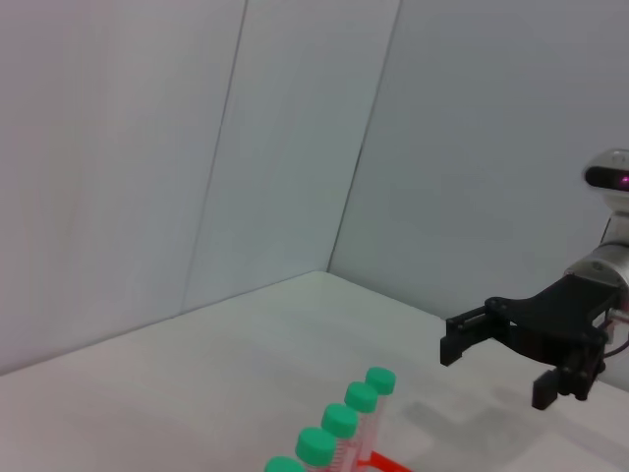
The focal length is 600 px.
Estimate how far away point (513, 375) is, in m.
0.809
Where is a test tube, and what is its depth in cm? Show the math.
Location: (315, 447)
Edge pixels: (296, 449), (334, 449)
Size in the image = 334 - 296 = 38 px
Physical size ~ 2.1 cm
Depth = focal length * physical size / size in the image = 600 * 2.1 / 38 = 33.2 cm
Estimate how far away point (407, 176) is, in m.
0.974
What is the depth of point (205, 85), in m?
0.609
